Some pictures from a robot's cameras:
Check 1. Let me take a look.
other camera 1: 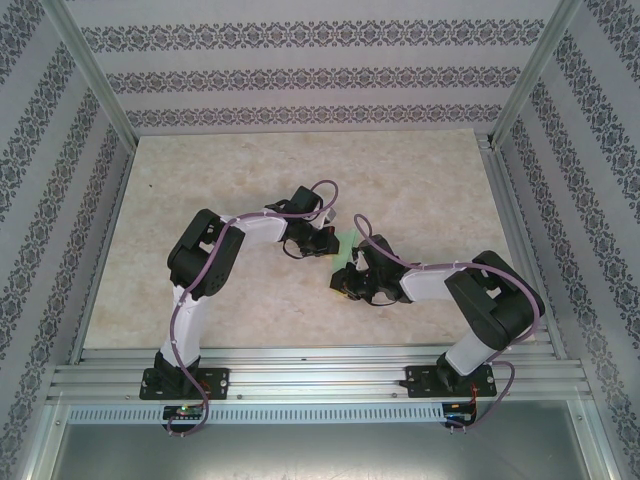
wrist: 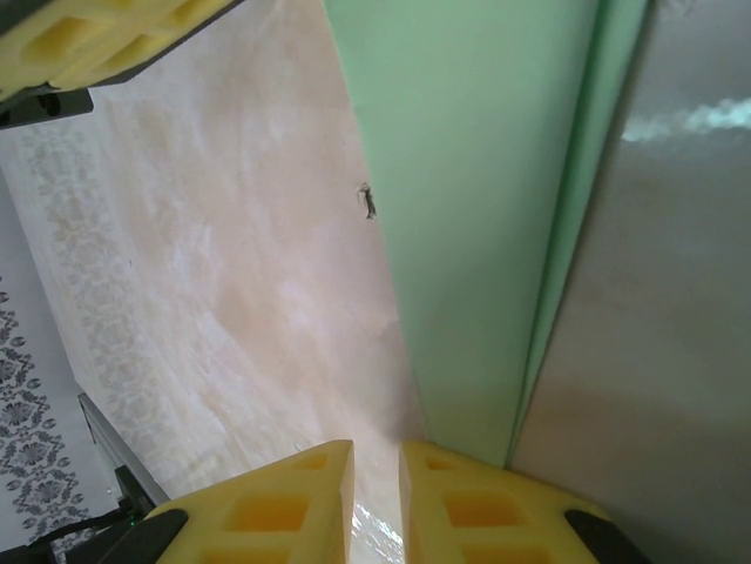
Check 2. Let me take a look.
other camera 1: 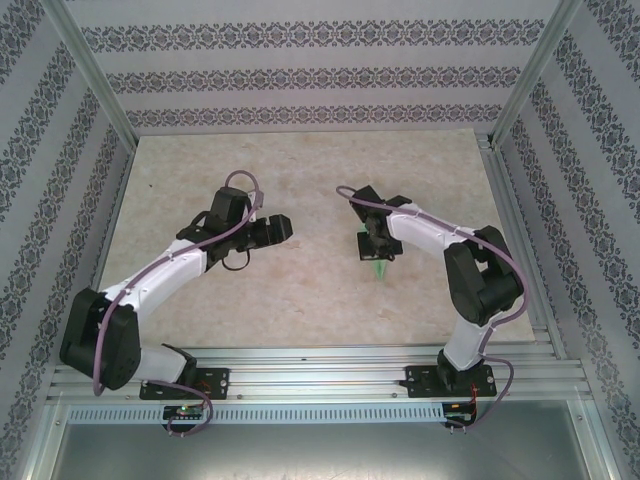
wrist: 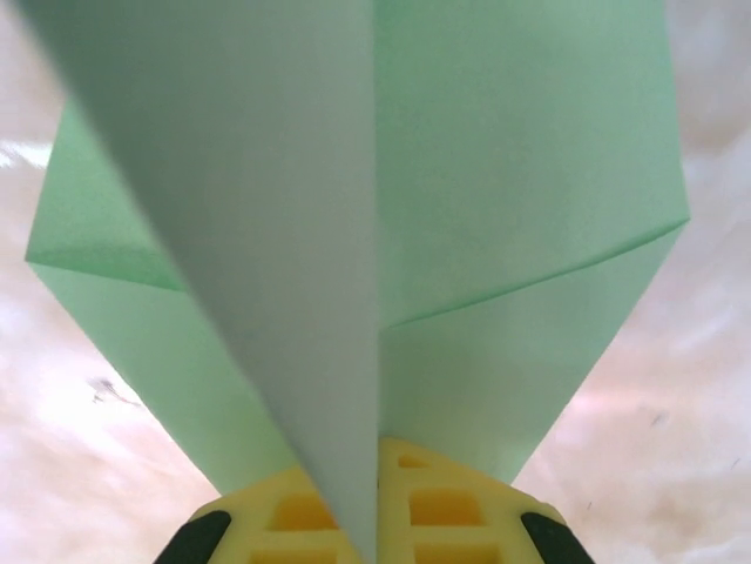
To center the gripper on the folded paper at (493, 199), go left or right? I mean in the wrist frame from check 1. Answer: Should be right.
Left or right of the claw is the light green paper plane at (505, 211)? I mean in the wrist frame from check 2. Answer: Right.
